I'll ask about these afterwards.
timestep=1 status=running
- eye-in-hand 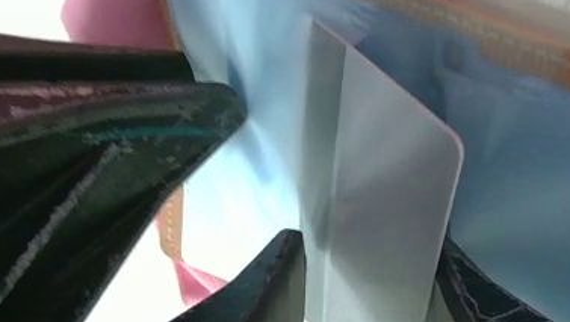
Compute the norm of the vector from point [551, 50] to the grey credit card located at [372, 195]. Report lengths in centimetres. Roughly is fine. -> 5
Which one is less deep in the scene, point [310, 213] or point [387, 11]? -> point [387, 11]
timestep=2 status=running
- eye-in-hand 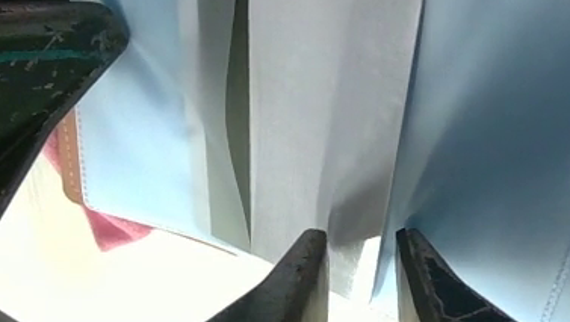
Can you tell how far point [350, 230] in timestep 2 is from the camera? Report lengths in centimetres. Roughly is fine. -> 15
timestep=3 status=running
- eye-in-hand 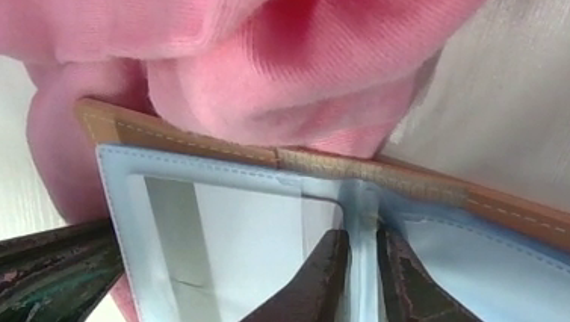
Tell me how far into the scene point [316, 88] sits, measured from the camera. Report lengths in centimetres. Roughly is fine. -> 11
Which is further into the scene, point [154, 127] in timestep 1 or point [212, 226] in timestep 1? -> point [212, 226] in timestep 1
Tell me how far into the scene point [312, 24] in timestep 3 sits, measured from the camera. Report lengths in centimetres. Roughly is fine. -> 11
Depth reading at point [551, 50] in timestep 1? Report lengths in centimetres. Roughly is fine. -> 11
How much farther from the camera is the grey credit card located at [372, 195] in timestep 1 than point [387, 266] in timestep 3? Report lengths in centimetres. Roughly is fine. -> 2
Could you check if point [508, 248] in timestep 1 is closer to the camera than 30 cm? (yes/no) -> yes
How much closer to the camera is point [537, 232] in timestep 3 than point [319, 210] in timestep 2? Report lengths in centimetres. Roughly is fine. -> 3
